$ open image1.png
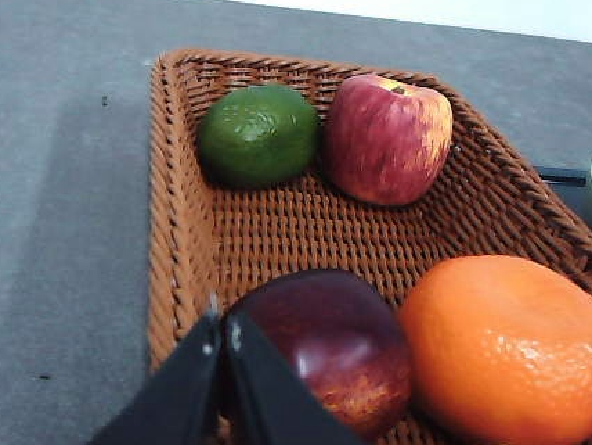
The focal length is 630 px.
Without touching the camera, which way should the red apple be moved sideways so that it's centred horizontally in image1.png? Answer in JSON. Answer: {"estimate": "left"}
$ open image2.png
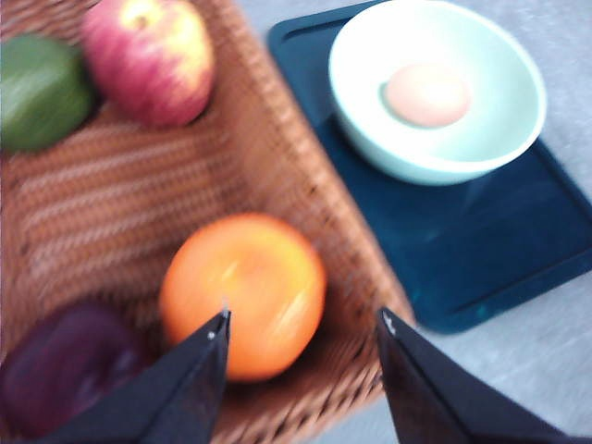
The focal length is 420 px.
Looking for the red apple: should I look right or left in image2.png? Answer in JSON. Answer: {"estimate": "left"}
